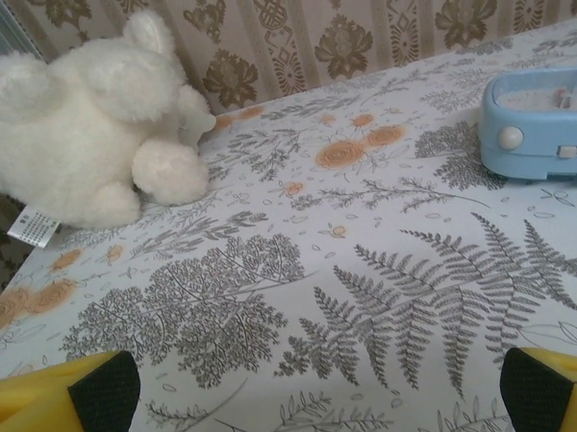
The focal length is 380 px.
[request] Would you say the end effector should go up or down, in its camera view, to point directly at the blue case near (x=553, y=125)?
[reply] Up, in the image.
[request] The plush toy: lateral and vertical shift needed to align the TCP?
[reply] That's 163 mm left and 29 mm up.
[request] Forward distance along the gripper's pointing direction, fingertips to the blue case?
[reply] That'd be 128 mm.
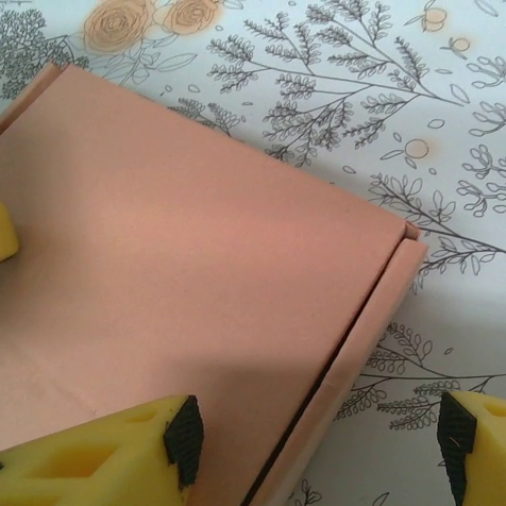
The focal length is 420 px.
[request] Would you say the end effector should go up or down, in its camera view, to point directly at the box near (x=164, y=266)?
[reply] Up, in the image.
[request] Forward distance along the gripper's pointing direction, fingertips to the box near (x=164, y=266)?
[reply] That'd be 34 mm.
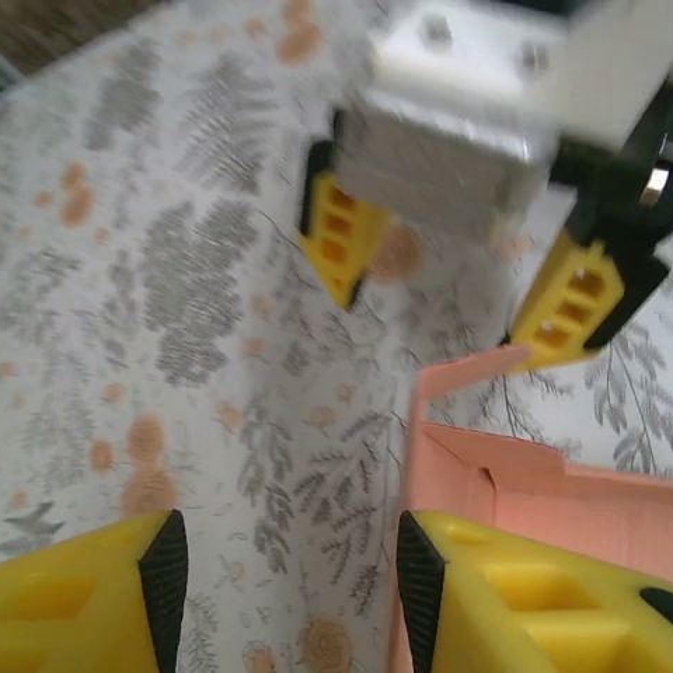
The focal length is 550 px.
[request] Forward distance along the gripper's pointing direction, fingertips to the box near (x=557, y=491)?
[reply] That'd be 114 mm.
